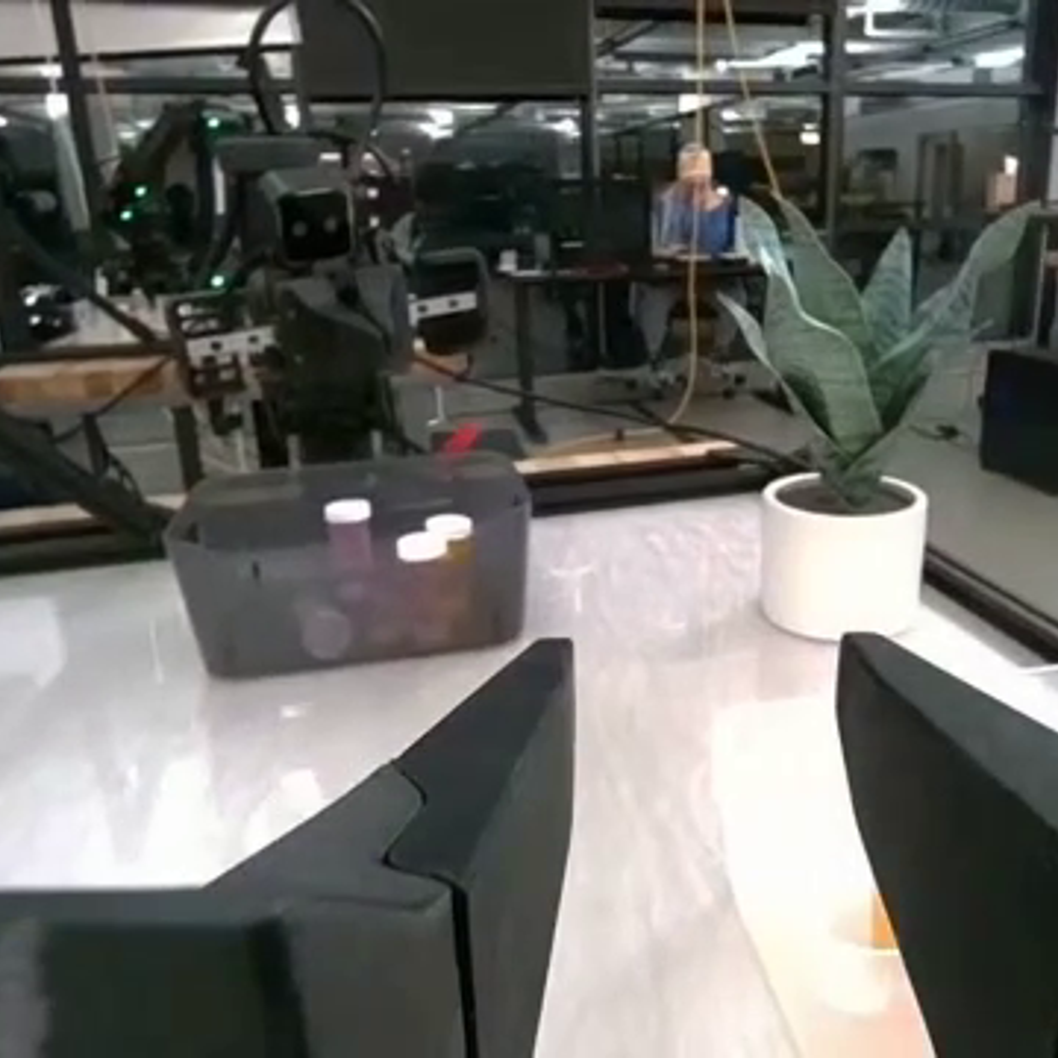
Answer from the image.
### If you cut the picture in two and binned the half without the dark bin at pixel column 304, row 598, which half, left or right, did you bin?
right

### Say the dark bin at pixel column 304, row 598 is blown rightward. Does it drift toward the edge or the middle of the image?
the middle

